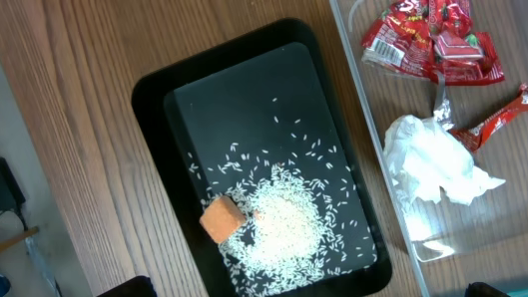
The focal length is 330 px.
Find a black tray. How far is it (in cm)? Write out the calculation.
Position in the image: (191, 128)
Edge pixels: (176, 216), (350, 146)
Apparent size = sqrt((350 - 176)**2 + (216 - 146)**2) = 188 px
Real size ~ 18.9 cm
Depth = focal length * real size / apparent size = 330 * 18.9 / 188 = 33.2 cm
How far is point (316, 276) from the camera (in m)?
0.356
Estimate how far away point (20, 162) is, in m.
1.241
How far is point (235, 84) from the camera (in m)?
0.332
